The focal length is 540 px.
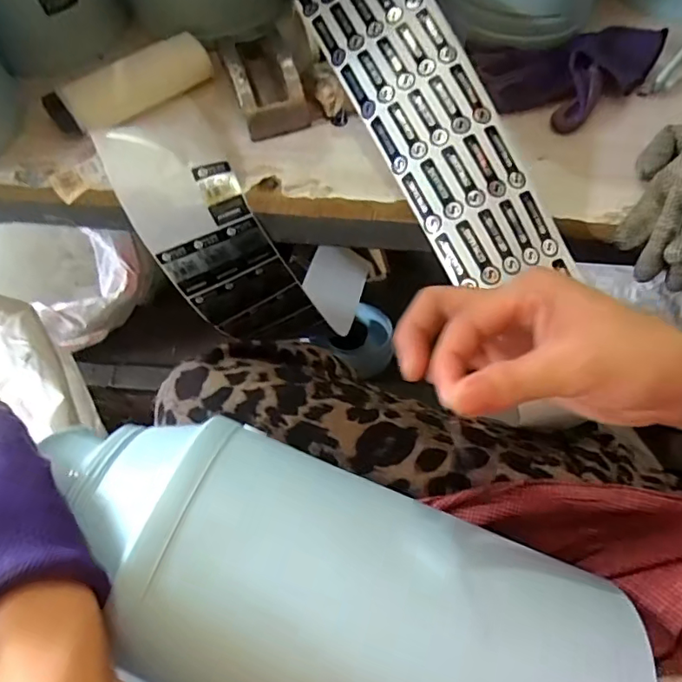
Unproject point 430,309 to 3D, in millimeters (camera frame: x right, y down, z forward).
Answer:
(47, -17, 286)

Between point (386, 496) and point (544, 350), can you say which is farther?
point (386, 496)

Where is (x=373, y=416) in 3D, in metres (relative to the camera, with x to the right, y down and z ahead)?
(0.025, 0.057, 0.412)

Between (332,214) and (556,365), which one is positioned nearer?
(556,365)

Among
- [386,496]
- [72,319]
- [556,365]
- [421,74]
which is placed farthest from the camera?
[72,319]

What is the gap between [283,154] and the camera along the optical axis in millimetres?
475

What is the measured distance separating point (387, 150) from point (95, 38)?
0.320 m

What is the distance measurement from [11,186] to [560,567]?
520 millimetres

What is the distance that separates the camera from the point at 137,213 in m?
0.465

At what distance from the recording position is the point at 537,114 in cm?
49.5

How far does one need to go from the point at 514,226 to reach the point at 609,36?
246 mm

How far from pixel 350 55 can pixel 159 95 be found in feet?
0.593

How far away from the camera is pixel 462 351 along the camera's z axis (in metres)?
0.256

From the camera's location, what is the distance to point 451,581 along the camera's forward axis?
0.926ft

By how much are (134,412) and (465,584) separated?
74.0cm

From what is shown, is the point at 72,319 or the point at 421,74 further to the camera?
the point at 72,319

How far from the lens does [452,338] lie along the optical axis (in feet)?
0.848

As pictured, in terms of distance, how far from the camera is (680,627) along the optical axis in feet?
1.035

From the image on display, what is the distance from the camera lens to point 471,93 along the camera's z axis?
1.401 feet

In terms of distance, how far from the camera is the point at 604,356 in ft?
0.812

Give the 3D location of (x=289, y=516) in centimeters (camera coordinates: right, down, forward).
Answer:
(-2.7, 9.3, 28.7)

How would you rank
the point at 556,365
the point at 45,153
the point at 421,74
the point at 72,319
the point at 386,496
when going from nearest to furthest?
1. the point at 556,365
2. the point at 386,496
3. the point at 421,74
4. the point at 45,153
5. the point at 72,319

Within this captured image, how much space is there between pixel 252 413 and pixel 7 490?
0.171m
